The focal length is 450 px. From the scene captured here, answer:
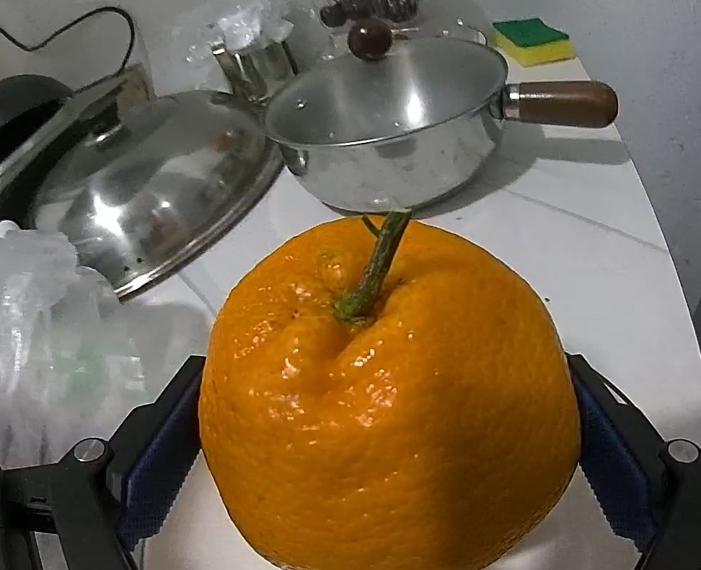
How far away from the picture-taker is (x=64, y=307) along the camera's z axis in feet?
0.551

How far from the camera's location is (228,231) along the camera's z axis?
316 millimetres

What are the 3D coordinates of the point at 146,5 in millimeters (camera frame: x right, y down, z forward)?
(-313, -397, 511)

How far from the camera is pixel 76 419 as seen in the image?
0.539ft

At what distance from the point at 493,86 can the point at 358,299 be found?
0.682 feet

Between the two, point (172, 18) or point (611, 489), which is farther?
point (172, 18)

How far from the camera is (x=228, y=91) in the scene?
0.491 metres

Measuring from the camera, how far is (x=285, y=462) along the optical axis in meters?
0.073

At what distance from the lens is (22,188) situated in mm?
393

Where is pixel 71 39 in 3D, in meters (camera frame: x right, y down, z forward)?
(-0.496, -0.400, 0.570)

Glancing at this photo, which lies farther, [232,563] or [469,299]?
[232,563]

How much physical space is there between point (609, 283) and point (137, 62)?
70.4cm

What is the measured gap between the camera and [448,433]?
2.77 inches

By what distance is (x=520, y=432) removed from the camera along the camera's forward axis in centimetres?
7.5

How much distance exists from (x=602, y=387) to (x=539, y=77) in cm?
36.6

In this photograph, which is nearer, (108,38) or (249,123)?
(249,123)

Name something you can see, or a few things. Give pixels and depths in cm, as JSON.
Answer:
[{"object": "orange", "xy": [391, 410], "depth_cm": 7.1}]

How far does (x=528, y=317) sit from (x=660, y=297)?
0.491 ft
